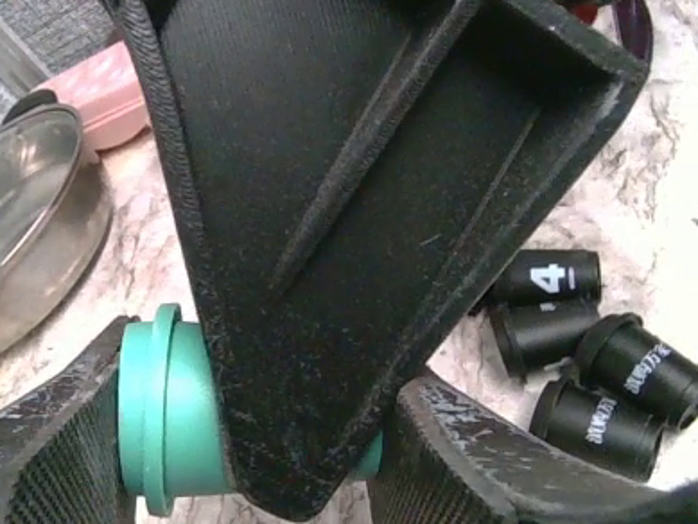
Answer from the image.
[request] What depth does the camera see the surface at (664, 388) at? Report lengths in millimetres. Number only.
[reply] 273
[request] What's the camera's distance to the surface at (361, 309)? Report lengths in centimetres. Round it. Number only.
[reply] 10
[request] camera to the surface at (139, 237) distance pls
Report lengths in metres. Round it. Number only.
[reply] 0.57
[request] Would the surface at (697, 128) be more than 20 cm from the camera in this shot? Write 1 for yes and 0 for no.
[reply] 1
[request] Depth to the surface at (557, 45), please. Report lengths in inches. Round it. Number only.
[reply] 4
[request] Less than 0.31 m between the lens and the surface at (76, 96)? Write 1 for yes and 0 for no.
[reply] 0
